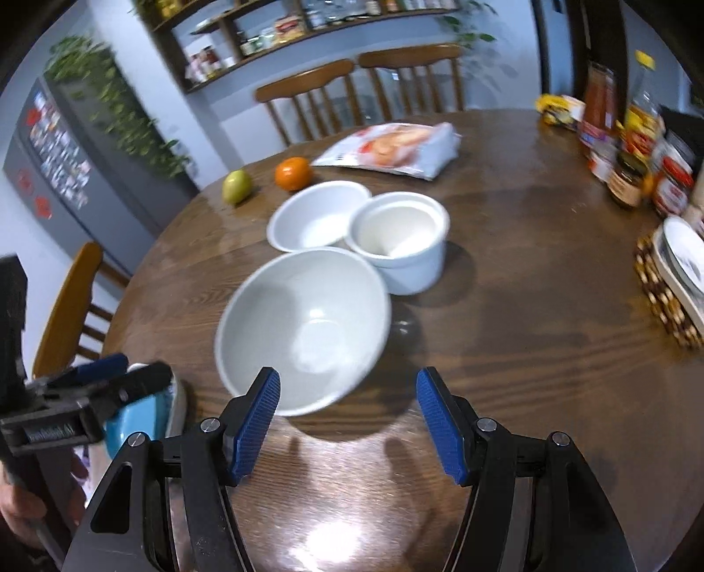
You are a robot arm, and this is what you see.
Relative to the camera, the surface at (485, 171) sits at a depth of thirty-two centimetres.
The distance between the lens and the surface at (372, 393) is twenty-one centimetres.
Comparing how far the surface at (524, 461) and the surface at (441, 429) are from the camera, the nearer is the surface at (524, 461).
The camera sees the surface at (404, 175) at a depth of thirty-six centimetres.
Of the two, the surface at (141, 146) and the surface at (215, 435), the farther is the surface at (141, 146).
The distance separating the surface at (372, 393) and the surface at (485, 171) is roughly thirty-three centimetres.
